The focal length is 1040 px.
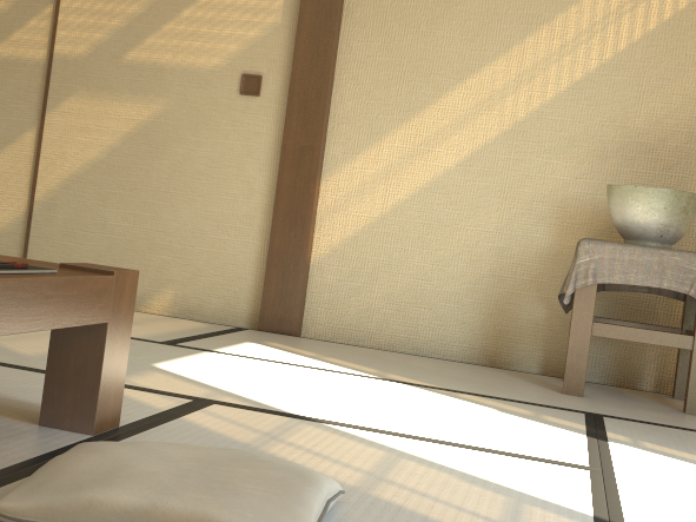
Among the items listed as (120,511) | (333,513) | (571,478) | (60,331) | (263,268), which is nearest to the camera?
(120,511)

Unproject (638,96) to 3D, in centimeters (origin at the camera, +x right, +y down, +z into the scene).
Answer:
(126, -72, 457)

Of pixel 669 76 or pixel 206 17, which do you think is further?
pixel 206 17

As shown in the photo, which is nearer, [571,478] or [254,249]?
[571,478]

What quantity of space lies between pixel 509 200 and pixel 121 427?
274cm

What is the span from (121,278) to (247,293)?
107 inches

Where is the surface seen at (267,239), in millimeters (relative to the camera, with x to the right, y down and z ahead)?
(-379, -101, 4918)

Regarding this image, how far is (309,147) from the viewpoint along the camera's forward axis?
4.80 m

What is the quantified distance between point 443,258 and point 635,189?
39.7 inches

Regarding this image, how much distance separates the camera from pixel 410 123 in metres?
4.78

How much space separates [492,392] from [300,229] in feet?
4.66

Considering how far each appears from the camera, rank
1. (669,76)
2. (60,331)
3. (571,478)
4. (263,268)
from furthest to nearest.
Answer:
1. (263,268)
2. (669,76)
3. (571,478)
4. (60,331)

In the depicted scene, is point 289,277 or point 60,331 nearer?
point 60,331

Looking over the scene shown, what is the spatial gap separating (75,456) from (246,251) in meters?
3.29

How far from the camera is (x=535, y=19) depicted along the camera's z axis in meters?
4.66

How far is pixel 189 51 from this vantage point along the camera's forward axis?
501cm

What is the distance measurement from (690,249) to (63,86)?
3.06 meters

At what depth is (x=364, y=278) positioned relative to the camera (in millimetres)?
4819

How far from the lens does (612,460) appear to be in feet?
9.04

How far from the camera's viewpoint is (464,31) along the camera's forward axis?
473 cm

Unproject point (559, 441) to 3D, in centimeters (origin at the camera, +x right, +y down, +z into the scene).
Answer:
(58, 49, 293)

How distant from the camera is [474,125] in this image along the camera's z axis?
15.5ft

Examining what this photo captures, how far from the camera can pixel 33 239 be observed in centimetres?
517
